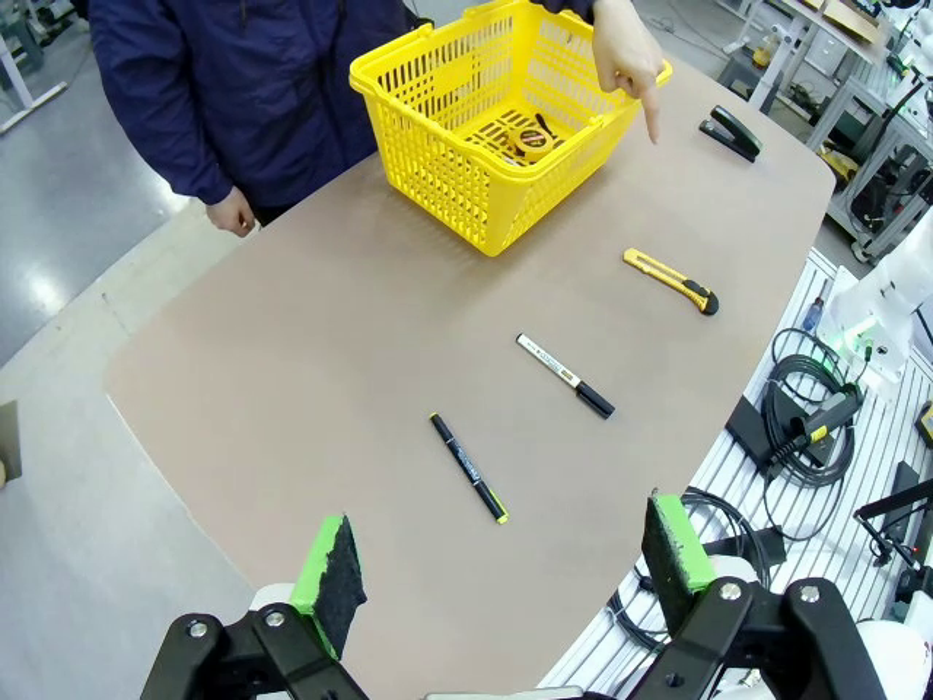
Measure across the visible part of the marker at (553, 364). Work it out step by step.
Real size ~ 13.5 cm
Endpoints: (519, 336), (610, 413)
Apparent size = sqrt((610 - 519)**2 + (413 - 336)**2) = 119 px
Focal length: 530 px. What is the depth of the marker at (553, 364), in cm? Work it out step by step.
Distance from the camera = focal length * real size / apparent size = 530 * 13.5 / 119 = 60.1 cm
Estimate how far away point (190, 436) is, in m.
0.516
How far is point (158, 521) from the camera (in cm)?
124.9
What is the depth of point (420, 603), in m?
0.469
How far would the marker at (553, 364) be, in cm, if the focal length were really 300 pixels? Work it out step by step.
Distance from the camera = focal length * real size / apparent size = 300 * 13.5 / 119 = 34.0 cm
